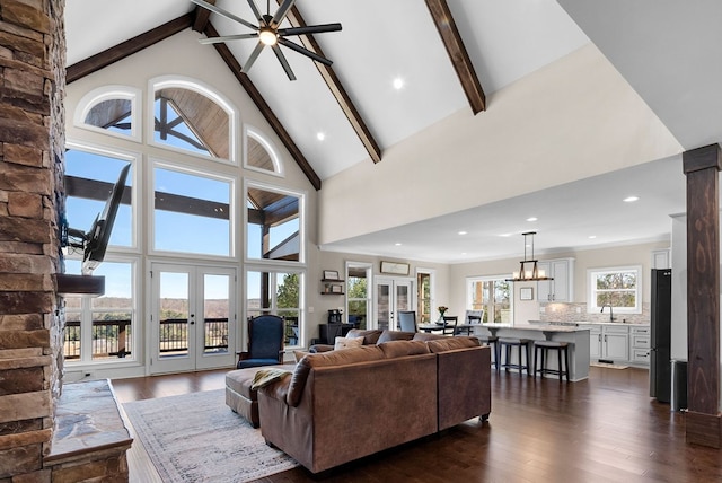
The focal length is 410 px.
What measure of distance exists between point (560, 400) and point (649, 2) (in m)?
4.81

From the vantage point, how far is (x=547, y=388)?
237 inches

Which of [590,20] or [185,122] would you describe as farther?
[185,122]

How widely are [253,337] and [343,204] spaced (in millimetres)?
3678

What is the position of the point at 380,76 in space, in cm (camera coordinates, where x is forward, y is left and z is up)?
(682, -33, 277)

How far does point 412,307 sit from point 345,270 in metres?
2.68

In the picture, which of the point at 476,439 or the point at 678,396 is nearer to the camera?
the point at 476,439

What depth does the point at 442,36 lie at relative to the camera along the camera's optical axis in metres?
5.45

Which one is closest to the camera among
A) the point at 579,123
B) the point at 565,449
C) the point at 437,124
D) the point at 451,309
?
the point at 565,449

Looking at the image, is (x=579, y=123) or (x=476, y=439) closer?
(x=476, y=439)

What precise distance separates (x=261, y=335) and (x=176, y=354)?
92.3 inches

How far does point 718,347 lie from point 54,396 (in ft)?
17.8

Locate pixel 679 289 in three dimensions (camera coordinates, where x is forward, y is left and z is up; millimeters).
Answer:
(4941, -3873, -583)

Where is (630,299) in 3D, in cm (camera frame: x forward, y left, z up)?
(886, -586, -127)

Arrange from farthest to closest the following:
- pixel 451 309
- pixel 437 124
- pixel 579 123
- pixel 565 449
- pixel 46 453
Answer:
pixel 451 309 → pixel 437 124 → pixel 579 123 → pixel 565 449 → pixel 46 453

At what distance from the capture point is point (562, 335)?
23.1 feet

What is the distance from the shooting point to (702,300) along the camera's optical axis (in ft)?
12.7

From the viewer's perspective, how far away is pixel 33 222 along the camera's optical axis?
80.0 inches

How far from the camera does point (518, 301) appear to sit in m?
10.7

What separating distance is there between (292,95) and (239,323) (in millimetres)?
4739

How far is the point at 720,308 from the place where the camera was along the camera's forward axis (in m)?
4.08

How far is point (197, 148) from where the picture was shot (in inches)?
319

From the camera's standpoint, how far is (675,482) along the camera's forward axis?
300 cm
